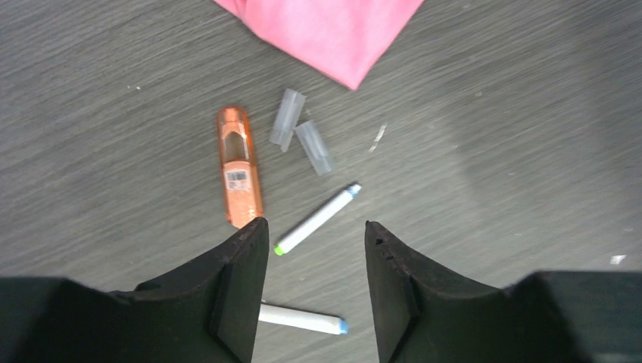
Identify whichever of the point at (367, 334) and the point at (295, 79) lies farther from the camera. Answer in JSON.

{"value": "point at (367, 334)"}

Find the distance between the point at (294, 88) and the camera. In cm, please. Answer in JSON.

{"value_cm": 23.6}

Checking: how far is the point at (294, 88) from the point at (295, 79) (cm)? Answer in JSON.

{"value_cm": 0.7}

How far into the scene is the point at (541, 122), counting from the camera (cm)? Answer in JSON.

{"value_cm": 25.4}

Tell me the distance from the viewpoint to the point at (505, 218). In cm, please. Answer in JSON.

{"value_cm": 26.8}

